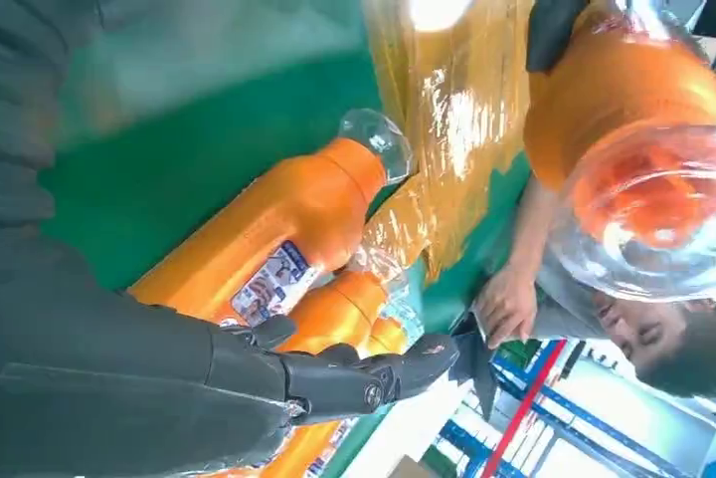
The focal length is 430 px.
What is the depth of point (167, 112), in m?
0.222
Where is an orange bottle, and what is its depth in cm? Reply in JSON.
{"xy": [240, 271], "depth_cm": 22.1}
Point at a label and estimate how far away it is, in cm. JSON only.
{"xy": [271, 293], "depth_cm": 23.5}
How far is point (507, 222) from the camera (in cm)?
80.4
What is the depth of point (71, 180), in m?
0.201
